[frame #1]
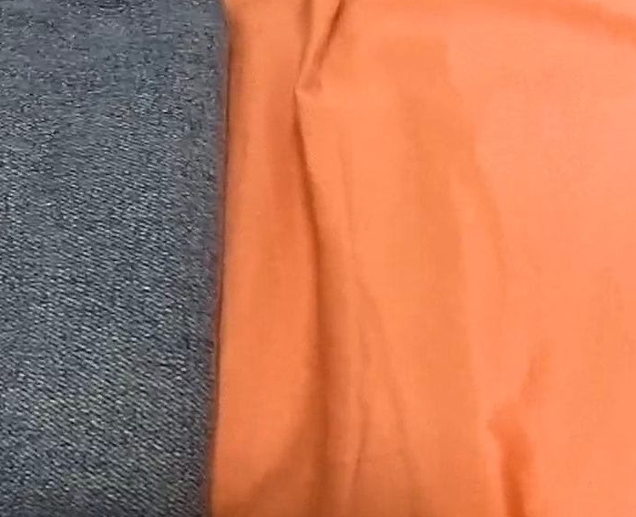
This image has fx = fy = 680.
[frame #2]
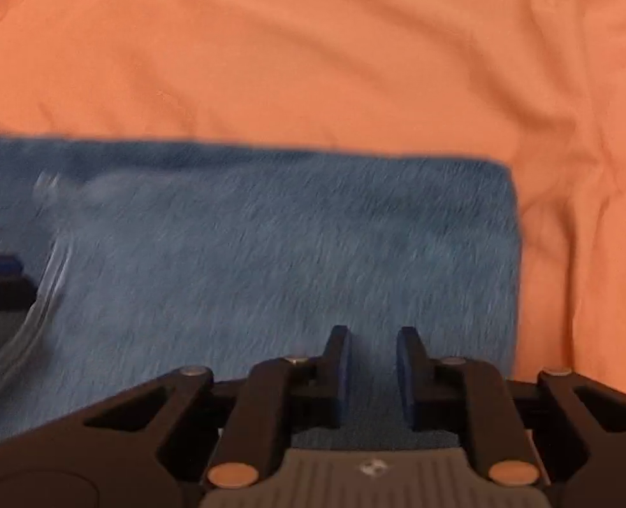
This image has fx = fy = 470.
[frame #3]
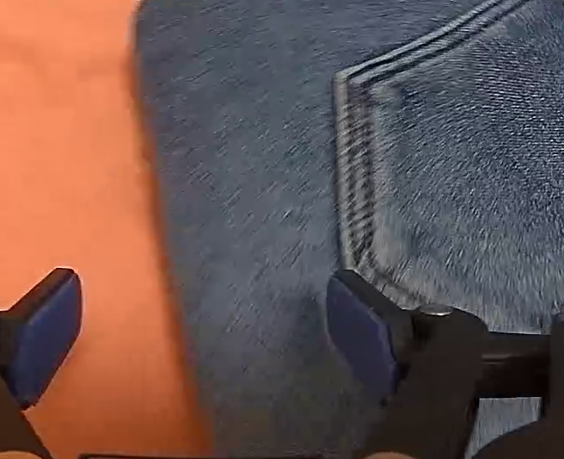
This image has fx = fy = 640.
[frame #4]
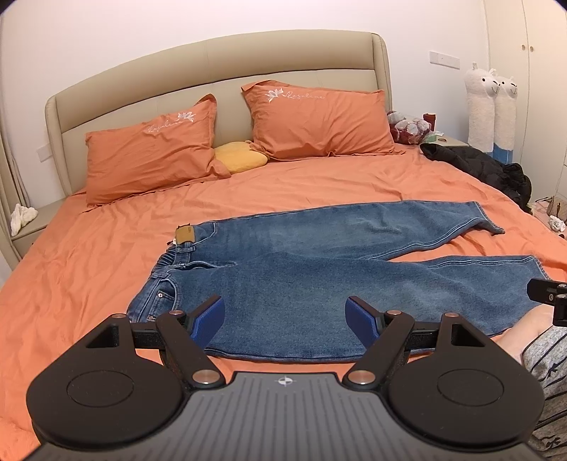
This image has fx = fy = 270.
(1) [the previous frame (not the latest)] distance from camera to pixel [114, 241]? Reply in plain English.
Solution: 8.3 inches from the camera.
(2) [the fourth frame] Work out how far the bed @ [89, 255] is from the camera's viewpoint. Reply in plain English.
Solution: The bed @ [89, 255] sits about 24.1 inches away.
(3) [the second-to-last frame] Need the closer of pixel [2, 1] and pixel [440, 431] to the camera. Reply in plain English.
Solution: That's pixel [440, 431].
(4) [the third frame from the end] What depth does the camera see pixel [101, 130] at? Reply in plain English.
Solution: Looks like 12.8 inches.
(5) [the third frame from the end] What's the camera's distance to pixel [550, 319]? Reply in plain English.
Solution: Roughly 7.3 inches from the viewpoint.
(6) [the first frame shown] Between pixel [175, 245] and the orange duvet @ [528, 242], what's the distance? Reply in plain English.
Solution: I'd say 3.9 inches.
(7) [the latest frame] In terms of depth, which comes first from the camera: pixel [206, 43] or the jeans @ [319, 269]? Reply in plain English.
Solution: Looks like the jeans @ [319, 269].
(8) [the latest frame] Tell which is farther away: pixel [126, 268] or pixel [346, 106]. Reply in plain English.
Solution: Pixel [346, 106], it's more distant.
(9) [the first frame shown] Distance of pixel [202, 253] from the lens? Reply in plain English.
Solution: 6.7 inches from the camera.
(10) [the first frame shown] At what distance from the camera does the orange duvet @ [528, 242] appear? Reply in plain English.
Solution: Around 7.4 inches.
